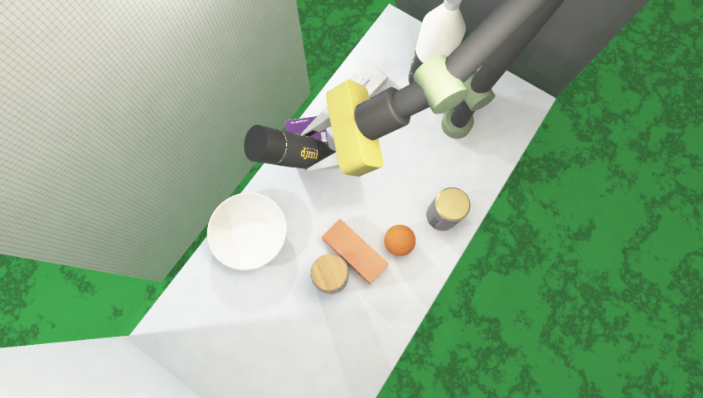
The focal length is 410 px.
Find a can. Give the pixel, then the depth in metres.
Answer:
[448,209], 0.860 metres

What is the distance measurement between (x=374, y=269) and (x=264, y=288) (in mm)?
247

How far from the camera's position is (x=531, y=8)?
21.19 inches

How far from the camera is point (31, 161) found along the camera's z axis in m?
0.863

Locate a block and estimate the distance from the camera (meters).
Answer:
(355, 251), 0.911 meters

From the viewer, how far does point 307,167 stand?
29.29 inches

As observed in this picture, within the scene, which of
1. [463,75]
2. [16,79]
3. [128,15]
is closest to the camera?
[463,75]

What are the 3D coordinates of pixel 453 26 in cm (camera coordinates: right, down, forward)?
(19.5, -33.3, 79.8)

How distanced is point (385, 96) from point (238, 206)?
489 mm

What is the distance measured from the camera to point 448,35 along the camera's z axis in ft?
2.656

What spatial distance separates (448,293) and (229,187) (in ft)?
3.416

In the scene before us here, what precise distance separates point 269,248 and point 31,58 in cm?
56.4

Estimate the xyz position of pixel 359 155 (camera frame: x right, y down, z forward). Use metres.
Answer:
(0.012, -0.067, 0.642)

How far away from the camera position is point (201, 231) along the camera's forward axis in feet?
5.910

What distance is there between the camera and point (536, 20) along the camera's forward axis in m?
0.658

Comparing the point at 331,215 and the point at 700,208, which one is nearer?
the point at 331,215

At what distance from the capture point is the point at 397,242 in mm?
888

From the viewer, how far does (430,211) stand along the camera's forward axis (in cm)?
91.5

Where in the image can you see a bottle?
(283, 148)

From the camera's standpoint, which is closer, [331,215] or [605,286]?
[331,215]

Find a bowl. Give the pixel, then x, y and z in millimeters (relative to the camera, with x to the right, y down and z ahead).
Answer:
(246, 230), at (-240, 73, 950)
